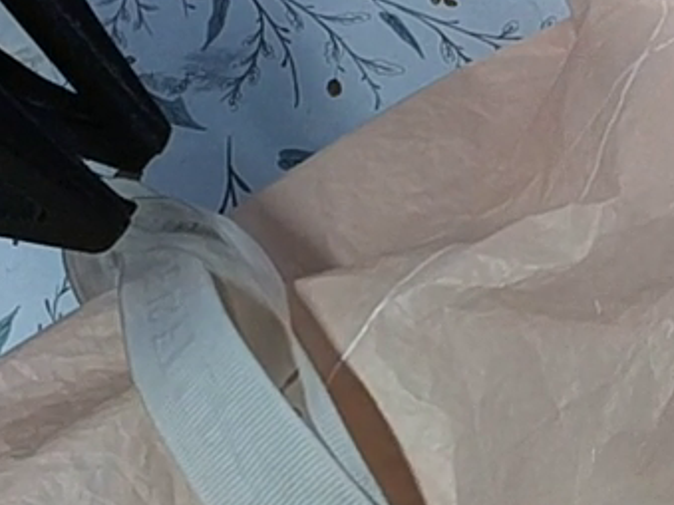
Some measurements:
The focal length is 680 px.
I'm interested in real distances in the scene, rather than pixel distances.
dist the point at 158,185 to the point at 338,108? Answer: Roughly 7.3 centimetres.
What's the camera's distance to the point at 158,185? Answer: Roughly 24.0 centimetres.
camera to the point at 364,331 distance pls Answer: Roughly 11.6 centimetres.
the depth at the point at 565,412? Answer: Roughly 10.7 centimetres.
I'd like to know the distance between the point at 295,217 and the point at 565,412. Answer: Roughly 8.8 centimetres.
